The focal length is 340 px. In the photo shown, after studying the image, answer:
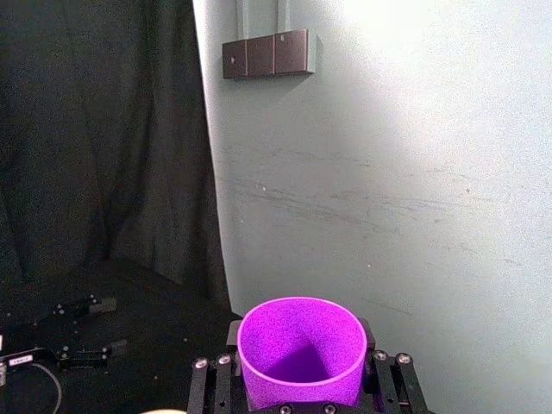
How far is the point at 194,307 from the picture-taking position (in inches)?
27.07

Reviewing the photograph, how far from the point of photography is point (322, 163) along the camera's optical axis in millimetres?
816

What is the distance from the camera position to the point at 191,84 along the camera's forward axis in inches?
36.38

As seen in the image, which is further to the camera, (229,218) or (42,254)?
(229,218)

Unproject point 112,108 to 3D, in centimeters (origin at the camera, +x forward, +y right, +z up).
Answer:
(85.7, -41.3, 25.2)

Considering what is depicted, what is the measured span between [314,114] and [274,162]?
17.2 centimetres

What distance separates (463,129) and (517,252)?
24.2cm

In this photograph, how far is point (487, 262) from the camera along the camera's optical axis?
0.640m

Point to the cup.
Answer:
(301,348)

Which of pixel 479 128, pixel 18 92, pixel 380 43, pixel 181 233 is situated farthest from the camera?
pixel 181 233

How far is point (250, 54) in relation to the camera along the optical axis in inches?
33.06

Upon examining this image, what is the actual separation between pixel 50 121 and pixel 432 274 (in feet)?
2.993

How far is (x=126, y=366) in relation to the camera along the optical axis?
0.539 m

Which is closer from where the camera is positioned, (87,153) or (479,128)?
(479,128)

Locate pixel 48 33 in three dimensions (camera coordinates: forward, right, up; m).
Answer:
(0.744, -0.501, 0.386)

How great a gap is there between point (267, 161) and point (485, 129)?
1.664ft

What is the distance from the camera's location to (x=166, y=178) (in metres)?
0.982

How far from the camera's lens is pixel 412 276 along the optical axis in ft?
2.422
